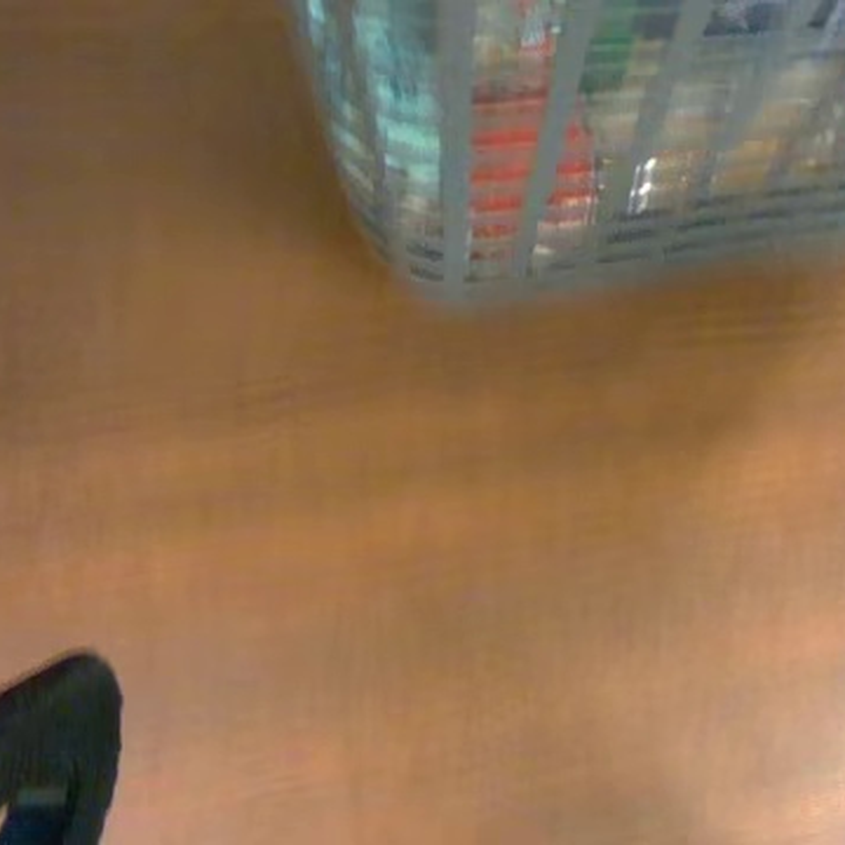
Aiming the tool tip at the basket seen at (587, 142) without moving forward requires 1.8 cm to the right and 4.1 cm up.
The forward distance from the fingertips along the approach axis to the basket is 23.1 cm.
